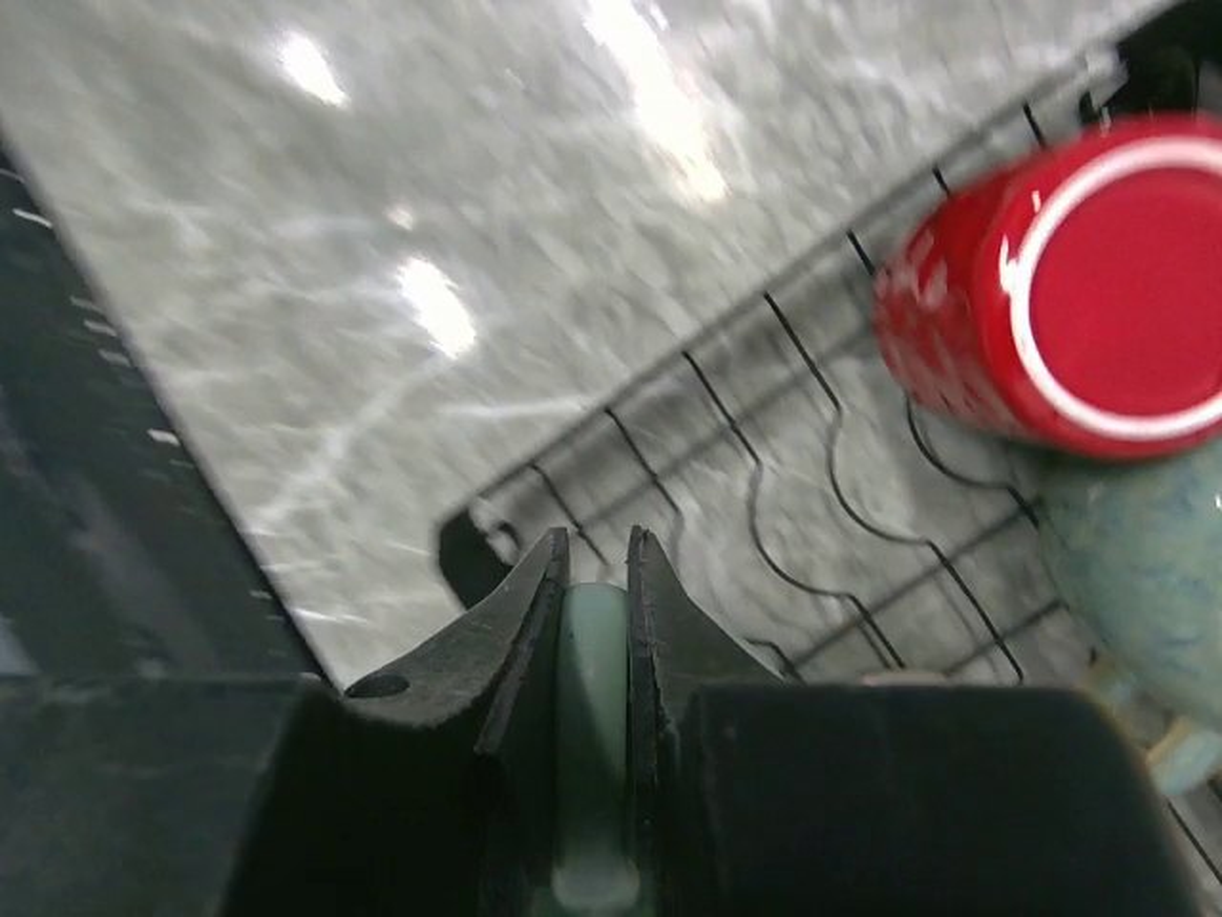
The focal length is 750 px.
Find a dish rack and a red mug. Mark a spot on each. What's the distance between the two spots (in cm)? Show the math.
Dish rack: at (846, 526), depth ≈ 30.3 cm
Red mug: at (1051, 306), depth ≈ 17.9 cm
Offset across the image ≈ 6.6 cm
Depth offset = 30.3 - 17.9 = 12.4 cm
Straight-line distance = √(offset across the image² + depth offset²) = √(6.6² + 12.4²) = 14.0 cm
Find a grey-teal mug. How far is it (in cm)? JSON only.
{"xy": [1131, 533], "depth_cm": 20.7}
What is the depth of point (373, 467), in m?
0.315
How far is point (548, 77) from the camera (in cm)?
28.7
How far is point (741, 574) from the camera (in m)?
0.309
